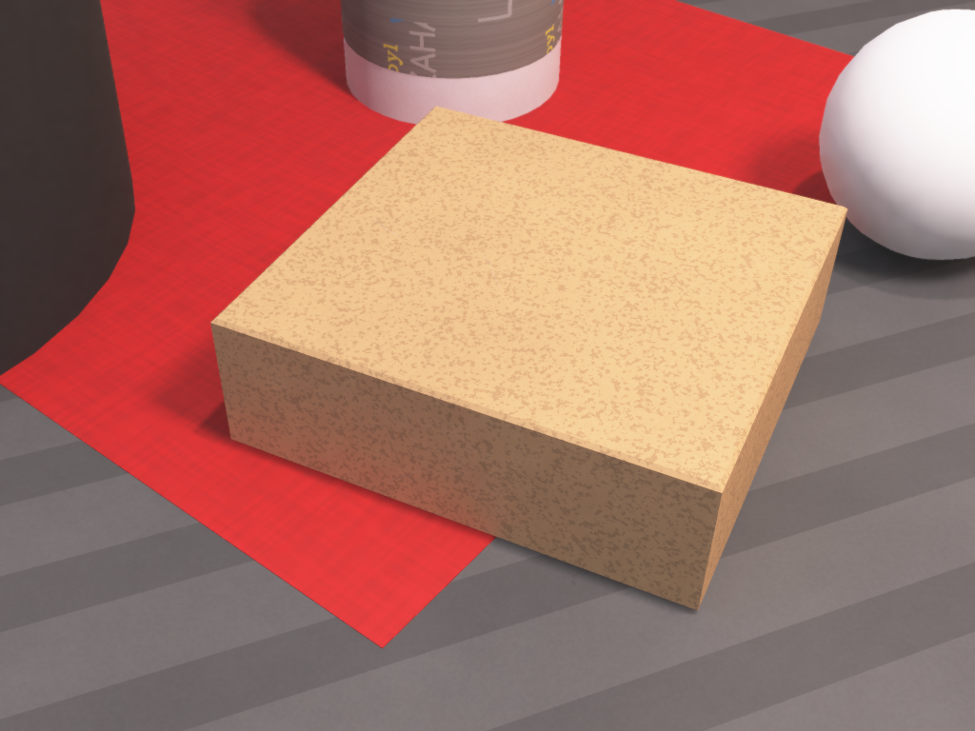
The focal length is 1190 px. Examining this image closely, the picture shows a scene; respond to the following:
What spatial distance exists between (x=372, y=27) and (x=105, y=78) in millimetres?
81

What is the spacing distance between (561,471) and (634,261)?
0.052 meters

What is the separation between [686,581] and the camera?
0.670 ft

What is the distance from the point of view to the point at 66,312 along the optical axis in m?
0.264

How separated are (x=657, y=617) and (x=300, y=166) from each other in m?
0.166

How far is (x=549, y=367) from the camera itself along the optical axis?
0.686 ft

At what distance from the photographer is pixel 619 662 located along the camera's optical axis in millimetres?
201

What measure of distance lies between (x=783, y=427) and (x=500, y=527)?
66 mm

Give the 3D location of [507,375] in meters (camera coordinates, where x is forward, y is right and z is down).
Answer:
(0.207, 0.003, 0.002)

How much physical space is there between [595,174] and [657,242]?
2.7 centimetres

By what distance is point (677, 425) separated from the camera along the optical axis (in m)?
0.198

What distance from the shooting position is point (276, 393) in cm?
22.3

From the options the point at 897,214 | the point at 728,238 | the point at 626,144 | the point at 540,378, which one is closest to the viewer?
the point at 540,378

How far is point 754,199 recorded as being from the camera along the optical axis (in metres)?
0.251

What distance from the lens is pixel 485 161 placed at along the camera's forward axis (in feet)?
0.856

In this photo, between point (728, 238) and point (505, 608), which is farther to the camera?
point (728, 238)

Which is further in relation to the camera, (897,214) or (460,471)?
(897,214)

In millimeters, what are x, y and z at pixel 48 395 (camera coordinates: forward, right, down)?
(248, -91, 6)

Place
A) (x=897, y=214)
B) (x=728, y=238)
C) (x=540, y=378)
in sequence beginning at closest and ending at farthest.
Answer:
(x=540, y=378)
(x=728, y=238)
(x=897, y=214)

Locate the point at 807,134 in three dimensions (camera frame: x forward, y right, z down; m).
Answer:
(0.333, 0.089, -0.064)

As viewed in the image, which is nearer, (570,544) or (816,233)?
(570,544)

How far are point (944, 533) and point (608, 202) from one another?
9.3 centimetres

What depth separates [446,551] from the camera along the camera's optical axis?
0.716 feet
